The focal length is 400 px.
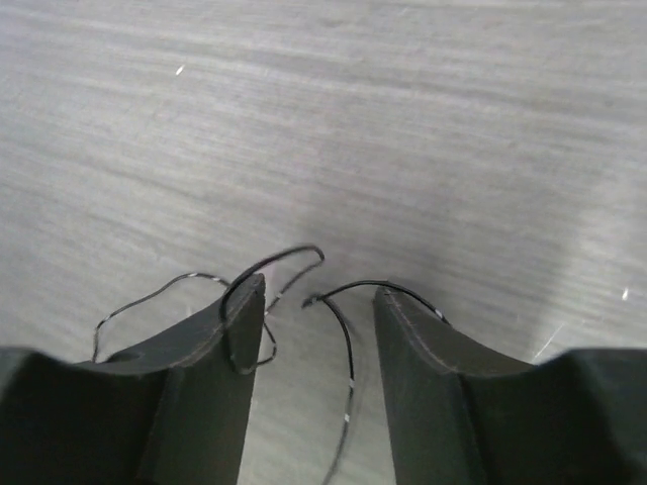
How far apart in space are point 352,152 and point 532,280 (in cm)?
8.0

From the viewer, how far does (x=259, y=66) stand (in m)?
0.172

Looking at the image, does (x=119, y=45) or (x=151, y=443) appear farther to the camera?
(x=119, y=45)

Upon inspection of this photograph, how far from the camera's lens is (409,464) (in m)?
0.089

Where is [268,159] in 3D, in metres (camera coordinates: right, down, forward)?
(-0.024, -0.035, 0.169)

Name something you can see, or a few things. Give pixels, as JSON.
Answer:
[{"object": "black cable", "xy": [346, 334]}]

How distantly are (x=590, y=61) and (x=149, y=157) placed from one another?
185 millimetres

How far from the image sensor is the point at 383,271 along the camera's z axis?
0.151 meters

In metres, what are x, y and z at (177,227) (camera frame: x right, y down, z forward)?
(-0.069, -0.007, 0.185)

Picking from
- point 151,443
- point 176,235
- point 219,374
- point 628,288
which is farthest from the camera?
point 176,235

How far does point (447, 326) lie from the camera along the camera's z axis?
0.323 ft

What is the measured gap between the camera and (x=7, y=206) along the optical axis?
22.7cm

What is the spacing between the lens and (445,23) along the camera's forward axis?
0.145 m

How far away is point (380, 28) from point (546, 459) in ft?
0.506

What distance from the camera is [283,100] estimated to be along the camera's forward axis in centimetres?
16.7

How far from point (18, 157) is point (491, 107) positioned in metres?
0.250

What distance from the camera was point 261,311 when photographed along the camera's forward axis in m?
0.143

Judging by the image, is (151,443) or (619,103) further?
(619,103)
